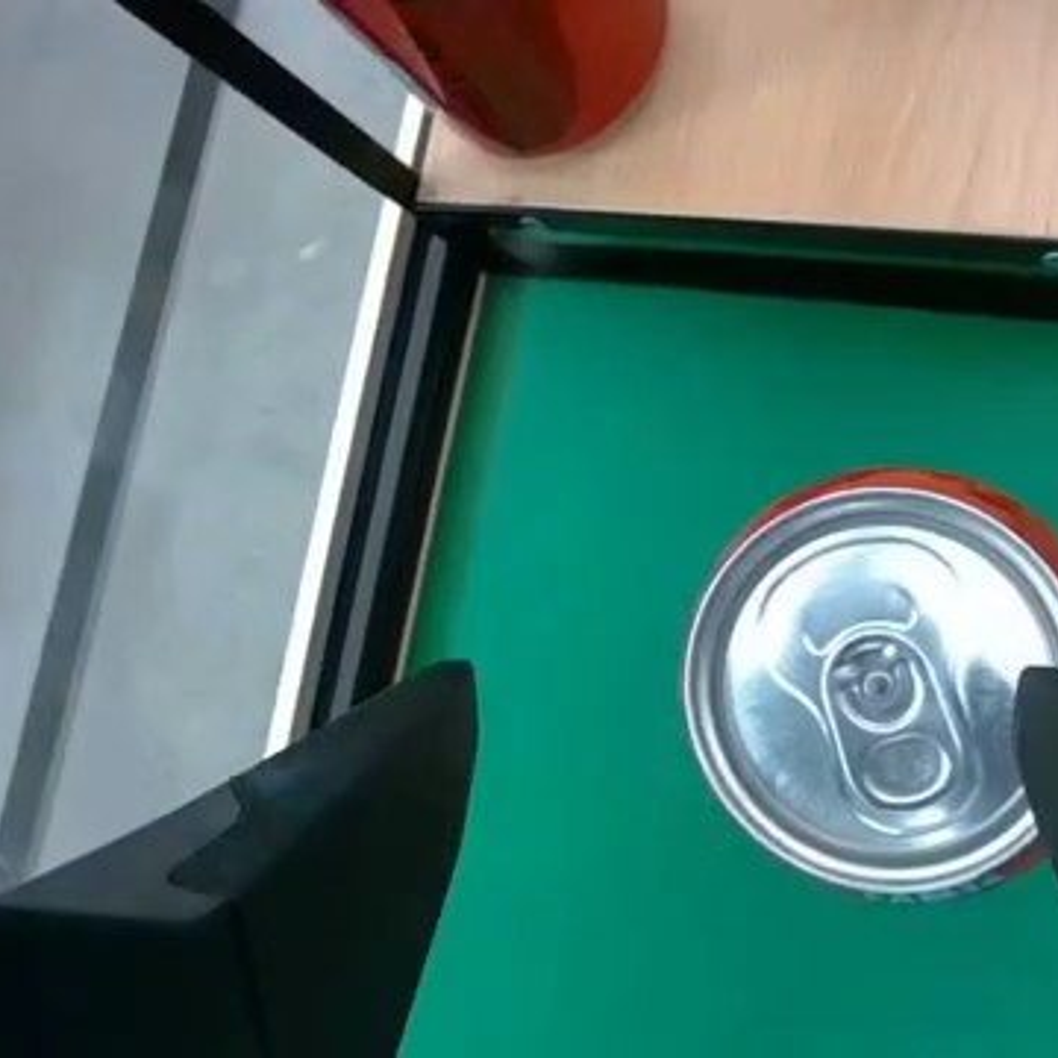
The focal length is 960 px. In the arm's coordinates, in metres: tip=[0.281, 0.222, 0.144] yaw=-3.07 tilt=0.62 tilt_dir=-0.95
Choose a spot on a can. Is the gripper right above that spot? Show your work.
Can: at (897, 592)
Where the gripper would land: (790, 702)
Offset right in the picture ≈ 0.015 m
Offset up in the picture ≈ 0.015 m
Picture right, in the arm's axes = (cos(yaw), sin(yaw)) = (cos(-3.07), sin(-3.07)) = (-0.997, -0.072)
Picture up, in the arm's axes = (-sin(yaw), cos(yaw)) = (0.072, -0.997)
Move = offset right × picture right + offset up × picture up = 0.015 × (-0.997, -0.072) + 0.015 × (0.072, -0.997) = (-0.014, -0.016) m
New position = tip + move = (0.281, 0.222) + (-0.014, -0.016) = (0.267, 0.206) m
Length of the move = √((-0.014)² + (-0.016)²) = 0.021 m
Lined up (within 0.02 m)? 0.021 ≥ 0.02, so no
